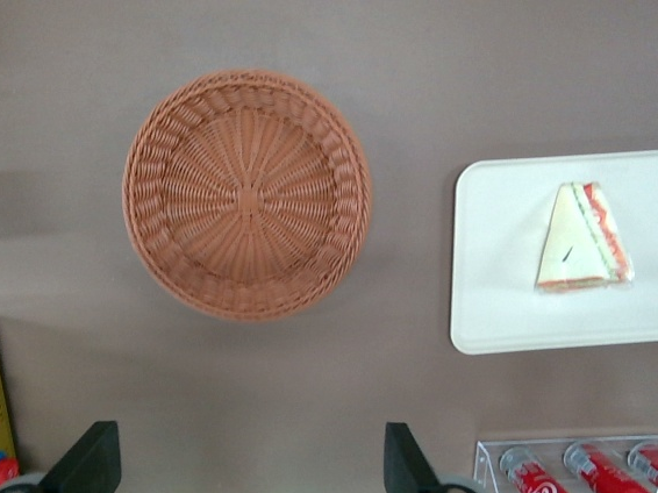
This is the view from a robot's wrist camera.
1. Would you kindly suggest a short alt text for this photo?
Wicker basket beside a wrapped sandwich
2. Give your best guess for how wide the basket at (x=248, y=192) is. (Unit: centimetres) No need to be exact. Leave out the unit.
29
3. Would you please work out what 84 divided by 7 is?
84 divided by 7 is 12.
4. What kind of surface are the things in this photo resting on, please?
A plain grey surface
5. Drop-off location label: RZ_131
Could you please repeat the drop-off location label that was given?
The drop-off location label is RZ_131.
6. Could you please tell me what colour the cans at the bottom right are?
Mostly red
